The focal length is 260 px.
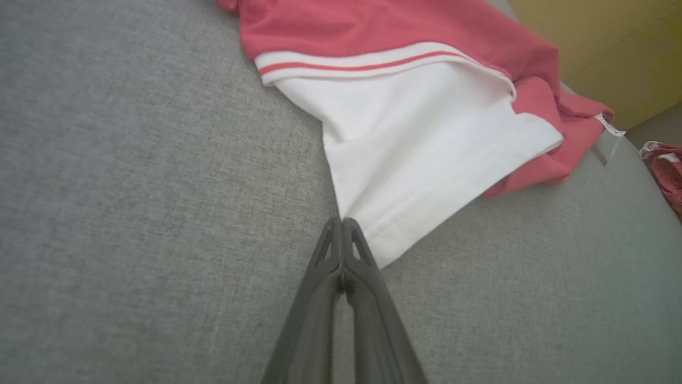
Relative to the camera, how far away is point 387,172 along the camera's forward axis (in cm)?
12.3

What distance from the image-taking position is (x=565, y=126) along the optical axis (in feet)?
0.731

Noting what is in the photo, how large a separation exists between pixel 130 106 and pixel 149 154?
2.2cm

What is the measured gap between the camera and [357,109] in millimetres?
131

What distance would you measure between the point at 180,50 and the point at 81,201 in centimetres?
7.5

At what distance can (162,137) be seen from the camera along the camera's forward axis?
96 mm

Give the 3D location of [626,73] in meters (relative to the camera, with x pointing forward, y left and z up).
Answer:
(0.510, -0.607, 0.274)

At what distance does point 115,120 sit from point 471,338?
178mm

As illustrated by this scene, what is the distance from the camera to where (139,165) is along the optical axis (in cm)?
9.0

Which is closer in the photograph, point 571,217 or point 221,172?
point 221,172

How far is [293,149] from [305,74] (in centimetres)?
4.0

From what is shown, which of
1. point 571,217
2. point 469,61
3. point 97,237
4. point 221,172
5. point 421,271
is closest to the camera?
point 97,237

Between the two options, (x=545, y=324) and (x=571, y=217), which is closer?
(x=545, y=324)

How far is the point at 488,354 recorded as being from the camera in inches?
4.97

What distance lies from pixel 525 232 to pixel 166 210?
0.637ft

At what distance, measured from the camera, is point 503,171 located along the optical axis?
13.0 centimetres

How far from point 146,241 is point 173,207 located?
14 mm

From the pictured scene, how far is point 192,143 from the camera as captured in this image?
100 millimetres

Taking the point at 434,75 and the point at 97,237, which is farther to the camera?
the point at 434,75

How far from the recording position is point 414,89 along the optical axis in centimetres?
13.4

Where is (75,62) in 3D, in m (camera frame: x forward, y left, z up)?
(0.092, 0.100, 0.053)

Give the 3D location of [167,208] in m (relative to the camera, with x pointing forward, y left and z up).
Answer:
(0.090, 0.061, -0.002)

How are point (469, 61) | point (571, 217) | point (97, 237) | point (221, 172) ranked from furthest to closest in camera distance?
1. point (571, 217)
2. point (469, 61)
3. point (221, 172)
4. point (97, 237)
